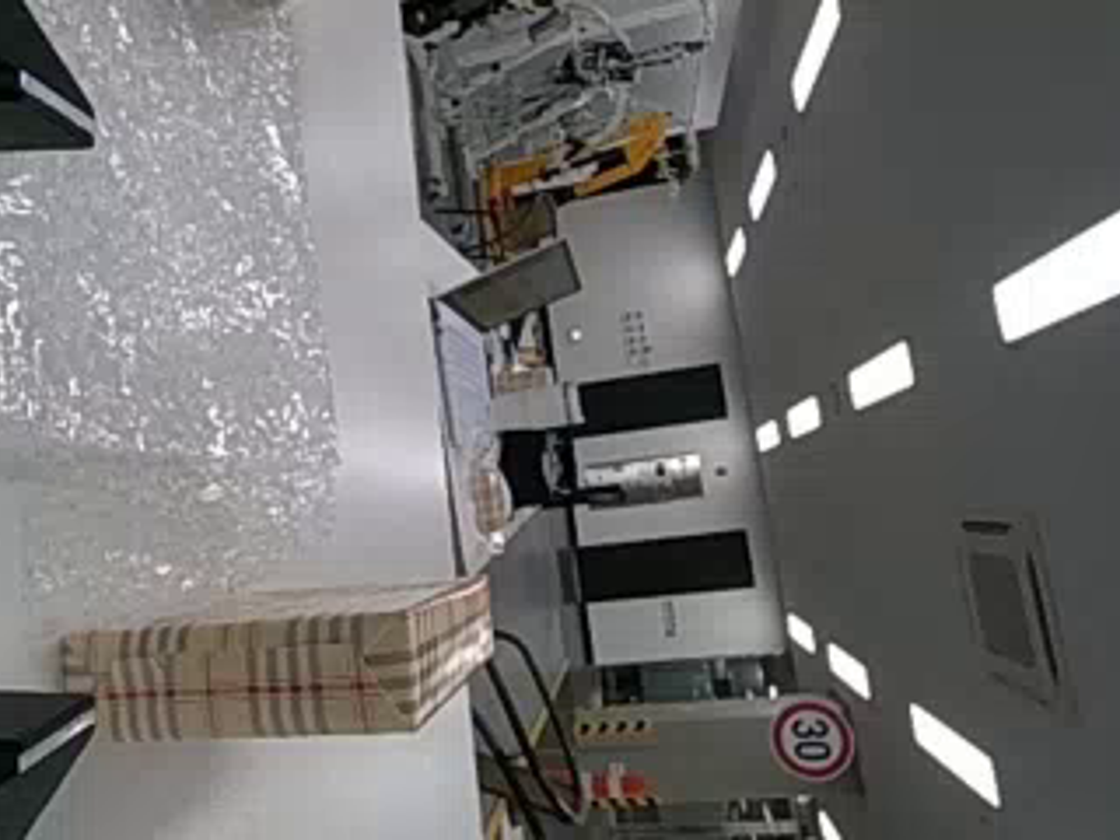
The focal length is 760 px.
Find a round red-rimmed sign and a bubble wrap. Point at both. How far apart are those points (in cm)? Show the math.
Round red-rimmed sign: pixel (810, 726), depth ≈ 423.4 cm
Bubble wrap: pixel (134, 365), depth ≈ 26.1 cm
Difference across the image ≈ 272.5 cm
Depth difference = 423.4 − 26.1 = 397.3 cm
Straight-line distance = √(difference across the image² + depth difference²) = √(272.5² + 397.3²) = 481.8 cm
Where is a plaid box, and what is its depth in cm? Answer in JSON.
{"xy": [316, 659], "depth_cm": 19.1}
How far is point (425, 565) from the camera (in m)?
0.597
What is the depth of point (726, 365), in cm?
652.8
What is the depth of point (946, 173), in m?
3.572
